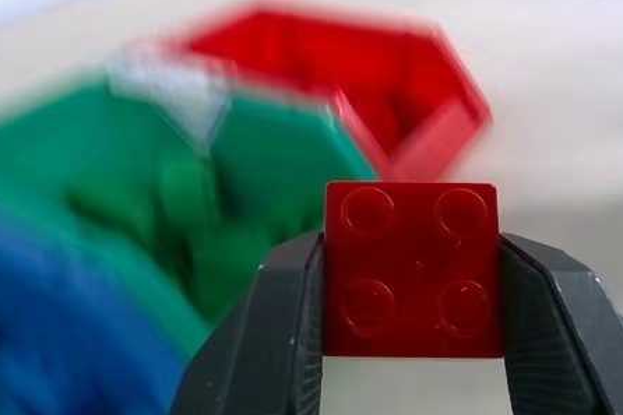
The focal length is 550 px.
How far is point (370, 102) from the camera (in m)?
0.363
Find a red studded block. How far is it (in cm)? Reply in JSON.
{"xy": [414, 271], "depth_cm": 9.8}
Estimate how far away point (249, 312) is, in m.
0.071
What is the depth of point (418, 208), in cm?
10.1
